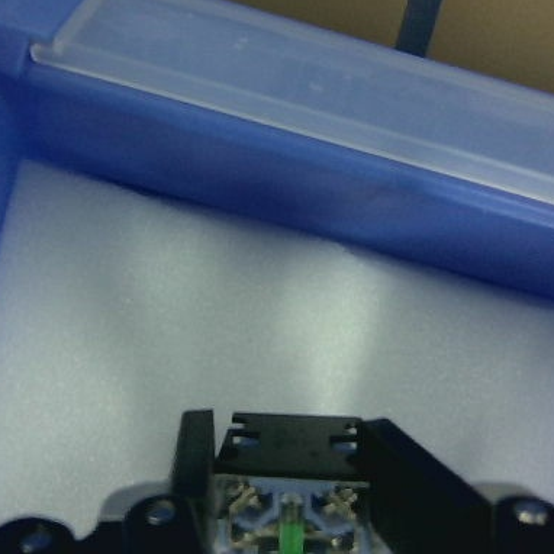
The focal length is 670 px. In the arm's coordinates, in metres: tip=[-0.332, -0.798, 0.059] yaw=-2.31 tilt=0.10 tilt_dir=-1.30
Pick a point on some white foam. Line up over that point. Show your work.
White foam: pixel (137, 308)
Going straight down, the gripper lands at: (291, 450)
Gap right in the picture ≈ -0.038 m
Gap up in the picture ≈ 0.031 m
Picture right, in the arm's axes = (cos(yaw), sin(yaw)) = (cos(-2.31), sin(-2.31)) = (-0.674, -0.739)
Picture up, in the arm's axes = (-sin(yaw), cos(yaw)) = (0.739, -0.674)
Move = gap right * picture right + gap up * picture up = -0.038 * (-0.674, -0.739) + 0.031 * (0.739, -0.674) = (0.049, 0.007) m
Target = tip + move = (-0.332, -0.798) + (0.049, 0.007) = (-0.283, -0.791) m
Distance to move = sqrt(0.049^2 + 0.007^2) = 0.049 m
Lined up to begin with (within 0.02 m)? 0.049 >= 0.02, so no
